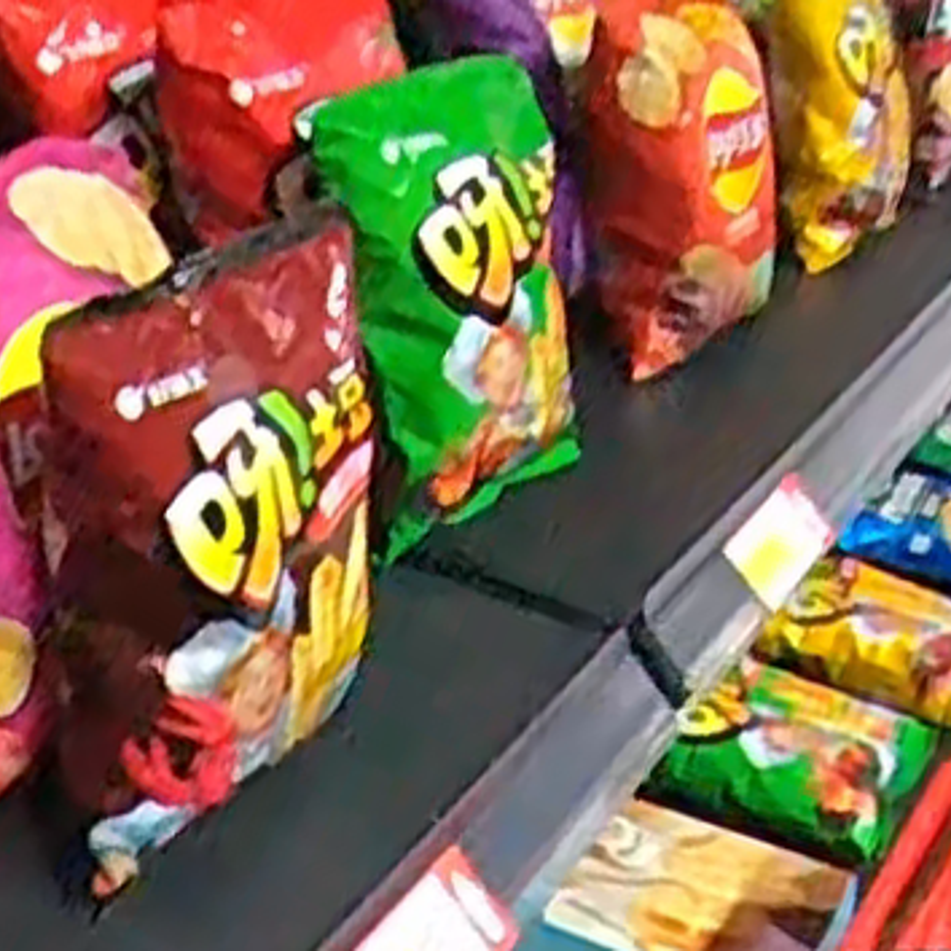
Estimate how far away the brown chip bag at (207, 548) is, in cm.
58.6
